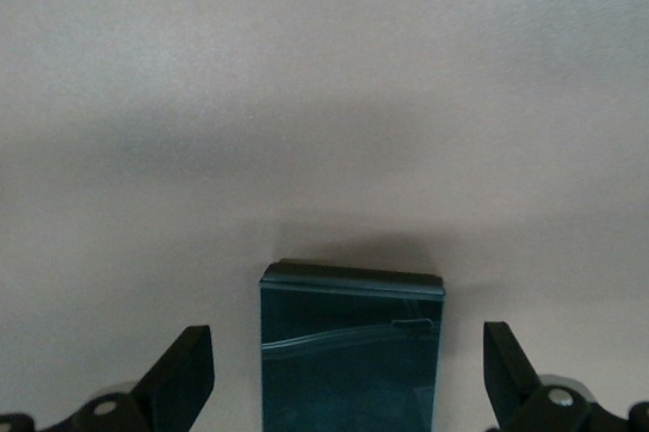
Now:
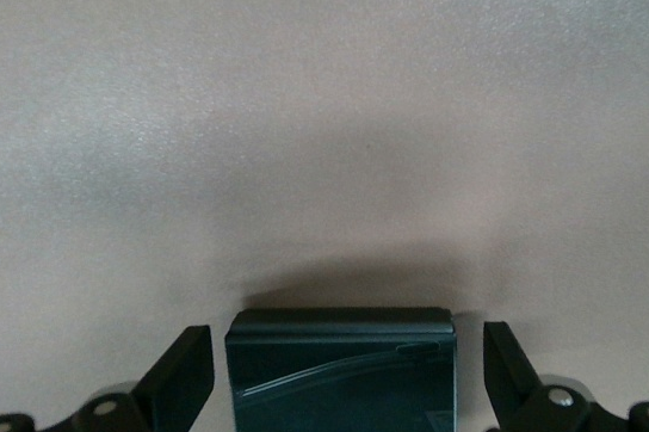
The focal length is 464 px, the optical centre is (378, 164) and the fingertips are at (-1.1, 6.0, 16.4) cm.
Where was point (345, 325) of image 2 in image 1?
[358, 281]
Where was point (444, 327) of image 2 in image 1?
[436, 290]
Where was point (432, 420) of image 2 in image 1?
[419, 396]
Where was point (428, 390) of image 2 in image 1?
[418, 366]
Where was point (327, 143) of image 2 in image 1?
[352, 129]
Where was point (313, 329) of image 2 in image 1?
[330, 285]
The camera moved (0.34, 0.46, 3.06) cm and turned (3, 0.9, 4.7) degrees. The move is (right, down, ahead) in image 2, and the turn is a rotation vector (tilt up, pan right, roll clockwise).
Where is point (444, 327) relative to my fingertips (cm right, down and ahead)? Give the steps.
Match in image 1: (436, 290)
Lens distortion: small
With the camera's turn undone = (436, 290) rotated by (-3, -0.9, -4.7) degrees = (441, 311)
Shift in y = 311 - 327 = -16 px
Pixels from centre = 311 - 164 = 147 px
Depth = (focal length × move down - pixels from centre × move ahead) / shift = (464 × 0.46 - 147 × 3.06) / (-16) = (213.44 - 449.82) / (-16) = -236.38 / (-16) = 14.8 cm
Right of the camera = (x - centre x) × depth / focal length = (444 - 378) × 14.8 / 464 = 2.1 cm
Down from the camera = (y - centre y) × depth / focal length = (327 - 164) × 14.8 / 464 = 5.2 cm
Offset = (right, down, depth) - fingertips = (2.1, 5.2, 14.8) - (-1.1, 6.0, 16.4) = (3.2, -0.8, -1.6) cm
Between the fingers? maybe
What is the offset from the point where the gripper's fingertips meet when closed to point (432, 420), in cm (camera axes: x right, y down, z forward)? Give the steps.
Match in image 1: (419, 396)
Lens distortion: small
With the camera's turn undone = (419, 396) rotated by (-3, -0.9, -4.7) degrees = (433, 423)
Shift in y = 423 - 420 = 3 px, too small to triangulate
Estimated depth ≈ 14.7 cm
Right of the camera = (x - centre x) × depth / focal length = (432 - 378) × 14.7 / 464 = 1.7 cm
Down from the camera = (y - centre y) × depth / focal length = (420 - 164) × 14.7 / 464 = 8.1 cm
Offset = (right, down, depth) - fingertips = (1.7, 8.1, 14.7) - (-1.1, 6.0, 16.4) = (2.8, 2.1, -1.7) cm
Between the fingers? no
